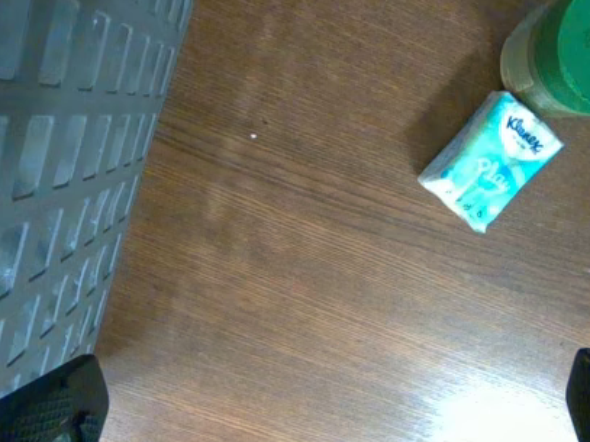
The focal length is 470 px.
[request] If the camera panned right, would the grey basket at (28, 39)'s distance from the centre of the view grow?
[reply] Yes
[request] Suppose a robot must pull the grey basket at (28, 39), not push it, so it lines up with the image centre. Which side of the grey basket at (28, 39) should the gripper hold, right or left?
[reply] Right
